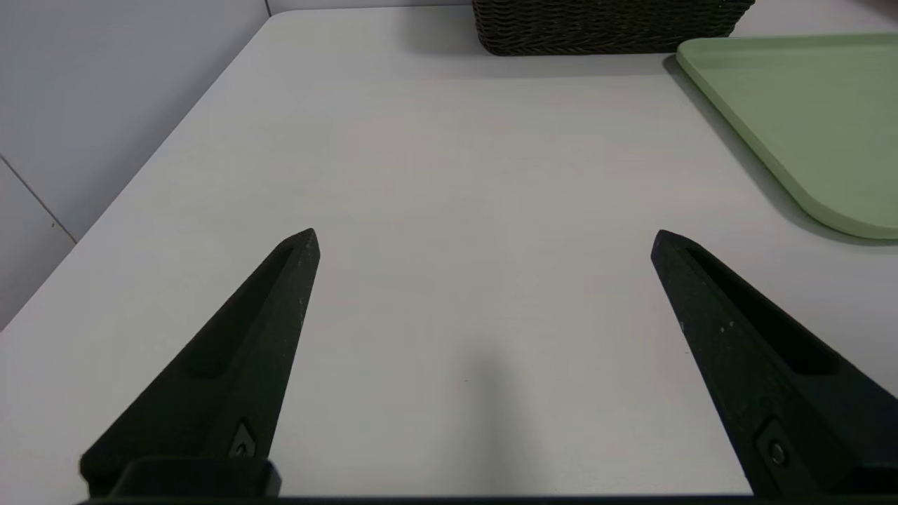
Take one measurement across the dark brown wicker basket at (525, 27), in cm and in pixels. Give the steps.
Actual size ≈ 23.8 cm
Edges: (477, 27), (733, 27)
Size in the image = 733 - 477 = 256 px
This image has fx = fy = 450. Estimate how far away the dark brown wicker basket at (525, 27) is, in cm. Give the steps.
Distance from the camera = focal length · actual size / size in the image = 450 · 23.8 / 256 = 41.8 cm
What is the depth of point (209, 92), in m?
0.400
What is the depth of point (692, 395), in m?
0.185
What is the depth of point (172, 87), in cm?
38.1
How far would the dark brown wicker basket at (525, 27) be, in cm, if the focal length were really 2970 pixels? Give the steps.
Distance from the camera = focal length · actual size / size in the image = 2970 · 23.8 / 256 = 276.1 cm
